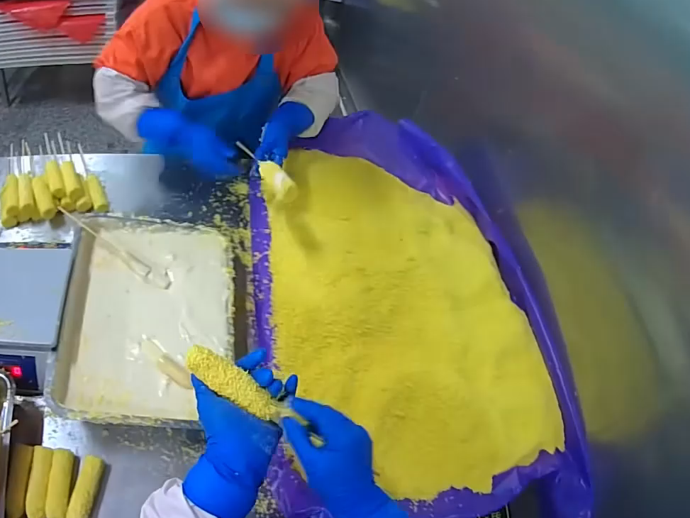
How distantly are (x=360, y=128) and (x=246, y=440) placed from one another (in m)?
0.904

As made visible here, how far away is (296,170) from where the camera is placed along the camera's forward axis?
98.7 cm

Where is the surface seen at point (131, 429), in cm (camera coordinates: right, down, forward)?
(-33.1, 27.0, 59.1)

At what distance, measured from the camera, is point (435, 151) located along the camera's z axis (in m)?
1.178

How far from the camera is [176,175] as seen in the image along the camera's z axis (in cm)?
97.2

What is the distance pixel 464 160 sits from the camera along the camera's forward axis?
4.332ft

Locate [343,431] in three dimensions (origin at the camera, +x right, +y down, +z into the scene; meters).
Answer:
(0.002, 0.179, 0.434)

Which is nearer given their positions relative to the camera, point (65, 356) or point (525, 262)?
point (65, 356)

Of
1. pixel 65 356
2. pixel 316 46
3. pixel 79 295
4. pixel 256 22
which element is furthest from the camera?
pixel 316 46

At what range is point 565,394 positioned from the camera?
786 millimetres

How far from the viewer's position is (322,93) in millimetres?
932

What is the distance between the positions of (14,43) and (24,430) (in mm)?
2313

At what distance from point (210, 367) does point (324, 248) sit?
17.38 inches

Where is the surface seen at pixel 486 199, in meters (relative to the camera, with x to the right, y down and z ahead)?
(0.377, -0.158, 1.104)

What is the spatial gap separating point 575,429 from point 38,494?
970 mm

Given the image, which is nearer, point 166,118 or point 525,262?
point 166,118

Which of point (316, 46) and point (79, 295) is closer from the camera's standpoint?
point (79, 295)

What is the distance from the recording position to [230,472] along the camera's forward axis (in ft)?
1.235

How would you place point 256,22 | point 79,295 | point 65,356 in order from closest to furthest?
1. point 65,356
2. point 79,295
3. point 256,22

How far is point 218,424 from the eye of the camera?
1.342ft

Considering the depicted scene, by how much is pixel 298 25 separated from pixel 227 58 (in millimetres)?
165

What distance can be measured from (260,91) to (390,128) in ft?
1.352

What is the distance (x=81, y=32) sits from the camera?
71.49 inches
